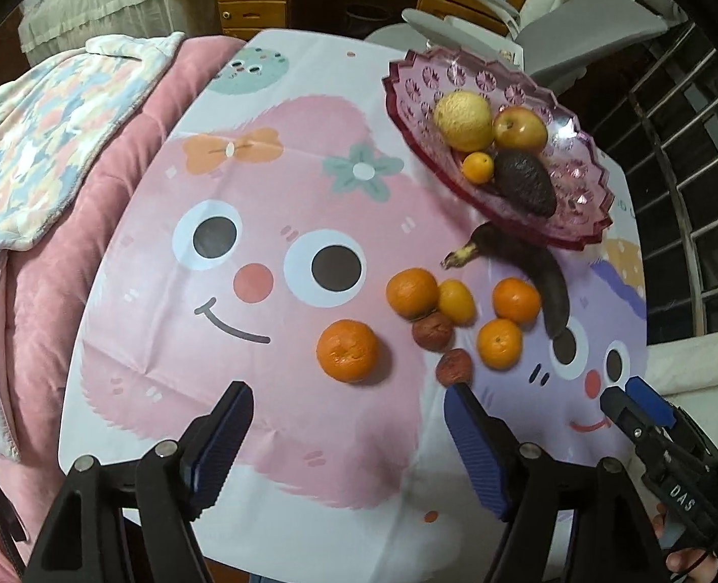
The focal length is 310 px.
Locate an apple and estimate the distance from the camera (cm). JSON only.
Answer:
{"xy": [520, 127], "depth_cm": 27.1}

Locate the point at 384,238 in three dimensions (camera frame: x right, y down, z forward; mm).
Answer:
(23, -47, 275)

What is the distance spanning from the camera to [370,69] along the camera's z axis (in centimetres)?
34.2

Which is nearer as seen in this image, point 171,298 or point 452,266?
point 171,298

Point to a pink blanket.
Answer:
(64, 247)

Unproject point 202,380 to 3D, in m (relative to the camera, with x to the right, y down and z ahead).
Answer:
(-0.125, 0.071, 0.222)

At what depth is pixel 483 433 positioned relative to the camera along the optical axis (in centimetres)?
8.2

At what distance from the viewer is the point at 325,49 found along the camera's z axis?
1.137ft

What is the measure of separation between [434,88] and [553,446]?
40.8 cm

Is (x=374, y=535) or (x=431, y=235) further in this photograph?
(x=431, y=235)

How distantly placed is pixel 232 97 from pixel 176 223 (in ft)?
0.590

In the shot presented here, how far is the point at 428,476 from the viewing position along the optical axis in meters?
0.225

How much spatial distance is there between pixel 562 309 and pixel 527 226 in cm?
8.7

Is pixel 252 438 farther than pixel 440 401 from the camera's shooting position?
No

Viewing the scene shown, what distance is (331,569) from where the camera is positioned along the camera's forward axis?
19.1cm

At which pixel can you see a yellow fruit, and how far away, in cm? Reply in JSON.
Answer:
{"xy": [464, 121], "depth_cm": 25.7}

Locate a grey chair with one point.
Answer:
(575, 25)

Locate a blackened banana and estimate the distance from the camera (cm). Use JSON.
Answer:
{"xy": [547, 280], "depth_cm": 26.3}

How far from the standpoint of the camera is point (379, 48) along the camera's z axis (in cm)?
36.1

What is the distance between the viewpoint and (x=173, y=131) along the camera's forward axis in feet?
0.918

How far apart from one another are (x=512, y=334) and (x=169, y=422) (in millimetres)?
292

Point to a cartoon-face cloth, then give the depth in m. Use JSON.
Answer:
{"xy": [256, 227], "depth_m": 0.261}

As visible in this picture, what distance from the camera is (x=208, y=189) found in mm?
266
